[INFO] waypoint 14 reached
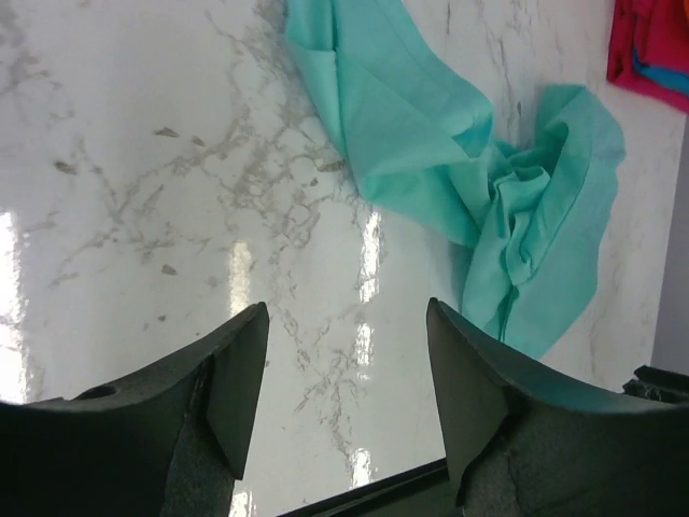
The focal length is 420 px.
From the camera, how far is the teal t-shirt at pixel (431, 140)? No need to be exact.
Seen from the camera, the teal t-shirt at pixel (431, 140) lies at a depth of 306 millimetres.
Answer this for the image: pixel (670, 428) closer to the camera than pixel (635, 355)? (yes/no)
Yes.
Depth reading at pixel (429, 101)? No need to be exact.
The depth at pixel (429, 101) is 316 millimetres.
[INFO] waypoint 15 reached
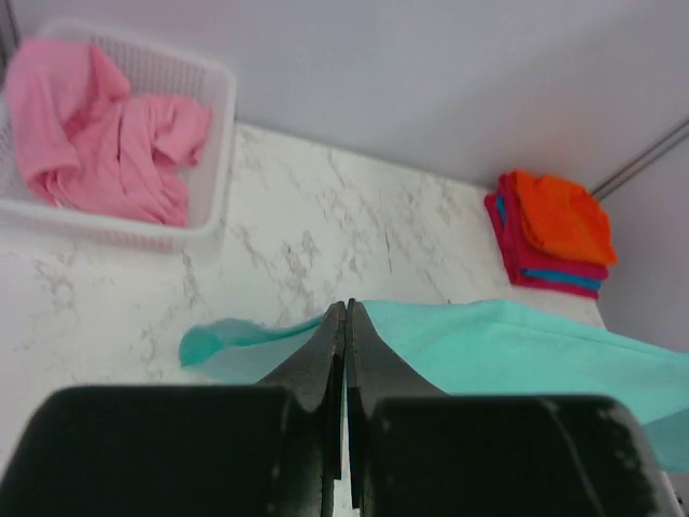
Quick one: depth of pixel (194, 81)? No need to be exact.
Relative to the camera, pixel (194, 81) sits at a depth of 685 millimetres.
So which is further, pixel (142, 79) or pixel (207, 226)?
Comparing pixel (207, 226) and pixel (142, 79), the more distant object is pixel (142, 79).
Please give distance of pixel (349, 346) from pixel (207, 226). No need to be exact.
The actual distance between pixel (349, 346) and pixel (207, 226) is close to 448 millimetres.
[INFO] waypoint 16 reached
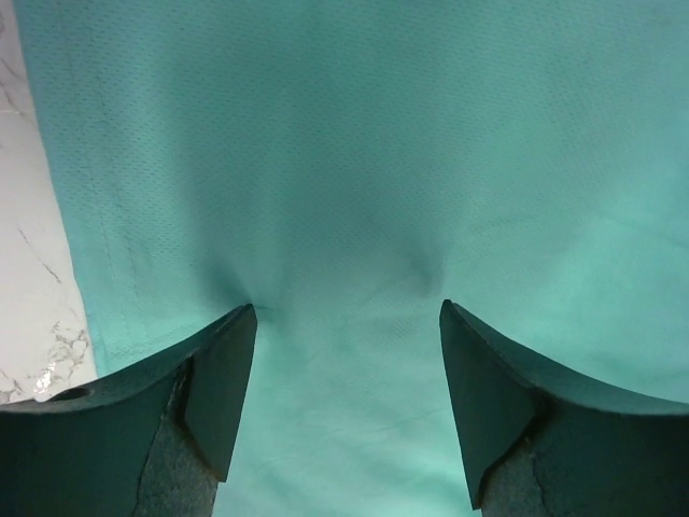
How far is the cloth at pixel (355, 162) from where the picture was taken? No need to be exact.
The cloth at pixel (355, 162) appears at a camera distance of 124 millimetres.
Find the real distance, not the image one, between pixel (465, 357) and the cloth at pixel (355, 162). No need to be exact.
The real-world distance between pixel (465, 357) and the cloth at pixel (355, 162) is approximately 64 millimetres.
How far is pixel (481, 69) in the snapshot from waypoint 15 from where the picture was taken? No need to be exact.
Pixel (481, 69) in the snapshot from waypoint 15 has a depth from the camera of 729 millimetres.
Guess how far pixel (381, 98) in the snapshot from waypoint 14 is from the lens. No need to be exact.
The depth of pixel (381, 98) in the snapshot from waypoint 14 is 309 millimetres.
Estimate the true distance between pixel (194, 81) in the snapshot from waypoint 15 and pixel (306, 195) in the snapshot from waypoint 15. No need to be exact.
The direct distance between pixel (194, 81) in the snapshot from waypoint 15 and pixel (306, 195) in the snapshot from waypoint 15 works out to 259 millimetres.
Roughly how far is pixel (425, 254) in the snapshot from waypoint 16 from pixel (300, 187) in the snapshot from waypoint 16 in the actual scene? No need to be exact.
The vector from pixel (425, 254) in the snapshot from waypoint 16 to pixel (300, 187) in the snapshot from waypoint 16 has a length of 50 millimetres.
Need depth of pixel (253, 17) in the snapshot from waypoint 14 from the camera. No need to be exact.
The z-distance from the camera to pixel (253, 17) in the snapshot from waypoint 14 is 295 millimetres.
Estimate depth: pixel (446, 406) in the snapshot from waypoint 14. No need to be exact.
Relative to the camera, pixel (446, 406) in the snapshot from waypoint 14 sits at a depth of 120 millimetres.
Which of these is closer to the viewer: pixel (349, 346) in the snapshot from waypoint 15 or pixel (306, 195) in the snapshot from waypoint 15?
Of the two, pixel (349, 346) in the snapshot from waypoint 15 and pixel (306, 195) in the snapshot from waypoint 15, the one nearest the camera is pixel (349, 346) in the snapshot from waypoint 15.
